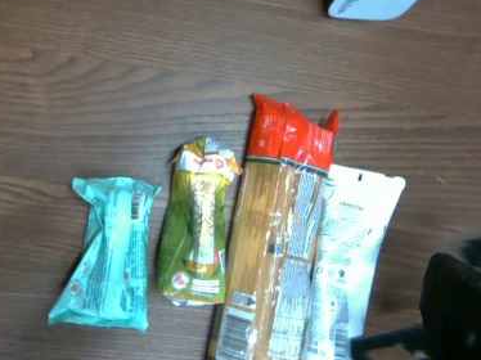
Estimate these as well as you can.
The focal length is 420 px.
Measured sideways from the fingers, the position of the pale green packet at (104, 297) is 7 centimetres to the left.
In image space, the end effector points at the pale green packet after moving down.
